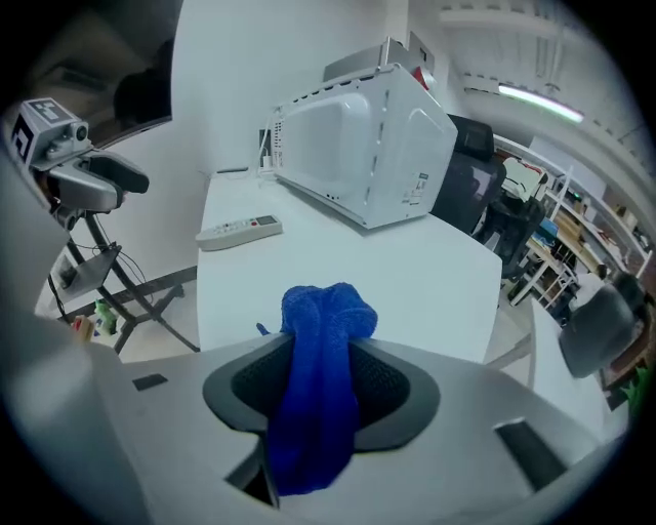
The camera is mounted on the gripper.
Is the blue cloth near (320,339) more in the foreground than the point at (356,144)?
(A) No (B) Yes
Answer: B
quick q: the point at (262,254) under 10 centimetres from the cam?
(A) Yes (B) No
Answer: B
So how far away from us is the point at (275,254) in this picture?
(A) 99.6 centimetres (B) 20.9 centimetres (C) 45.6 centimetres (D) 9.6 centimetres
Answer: B
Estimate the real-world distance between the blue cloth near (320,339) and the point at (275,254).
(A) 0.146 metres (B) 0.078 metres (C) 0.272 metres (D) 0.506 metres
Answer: A
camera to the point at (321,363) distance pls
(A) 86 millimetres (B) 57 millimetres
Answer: A
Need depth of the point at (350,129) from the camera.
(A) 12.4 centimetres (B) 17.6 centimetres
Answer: B
